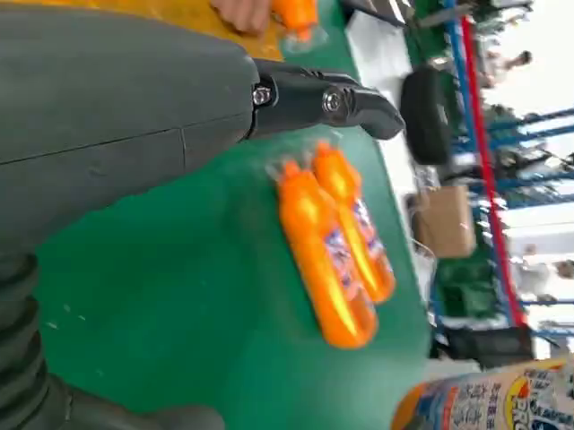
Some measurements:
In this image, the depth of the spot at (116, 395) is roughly 0.30 meters.
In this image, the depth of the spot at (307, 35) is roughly 0.52 meters.
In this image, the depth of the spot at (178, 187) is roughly 0.37 meters.
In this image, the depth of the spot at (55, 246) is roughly 0.27 meters.
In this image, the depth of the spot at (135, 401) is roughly 0.31 meters.
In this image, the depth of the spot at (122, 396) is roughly 0.30 meters.
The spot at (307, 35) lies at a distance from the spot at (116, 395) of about 0.48 meters.
